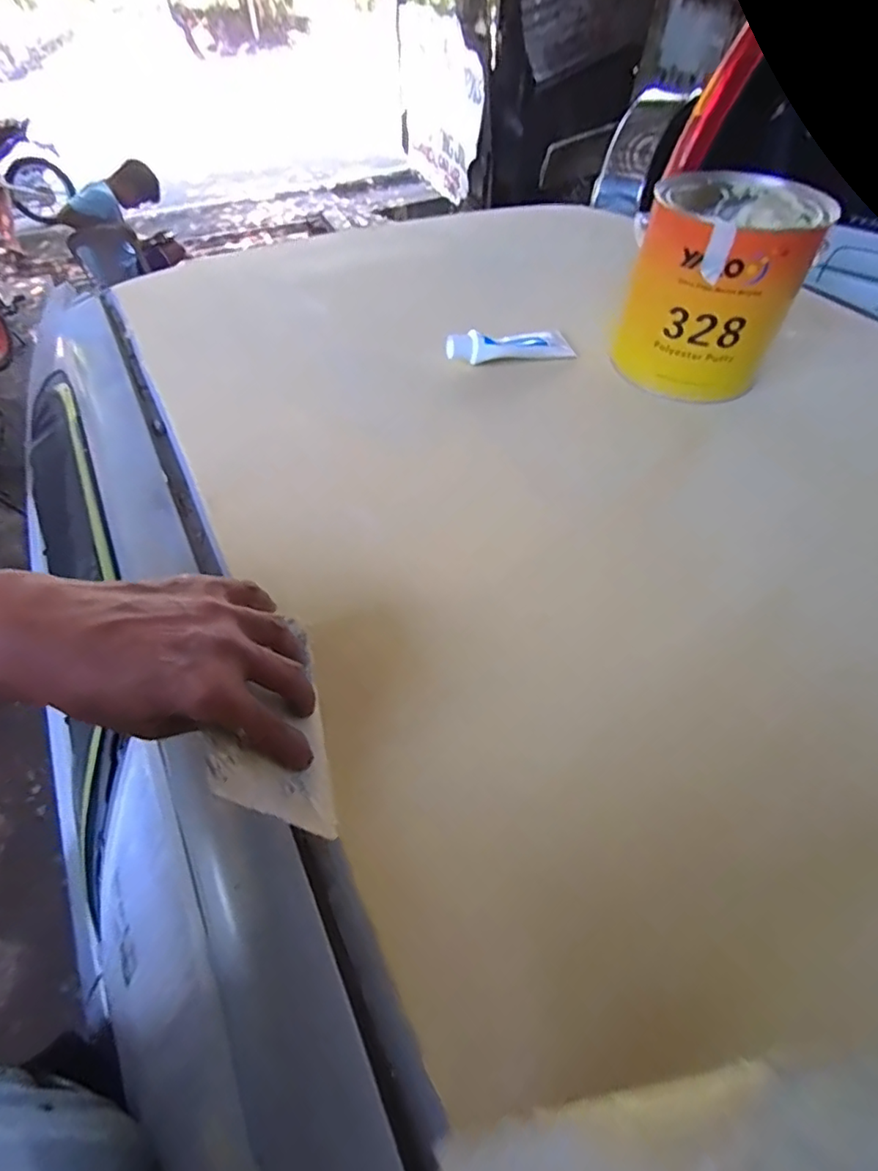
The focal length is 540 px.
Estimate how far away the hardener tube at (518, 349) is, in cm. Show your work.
Edge pixels: (445, 349), (573, 349)
Actual span ≈ 14.3 cm
Span in the image = 573 − 445 = 128 px
Distance = focal length × actual span / span in the image = 540 × 14.3 / 128 = 60.3 cm
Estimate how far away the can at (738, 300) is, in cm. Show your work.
Edge pixels: (760, 174), (694, 402)
Actual span ≈ 24.3 cm
Span in the image = √((760 − 694)² + (402 − 174)²) = 237 px
Distance = focal length × actual span / span in the image = 540 × 24.3 / 237 = 55.4 cm
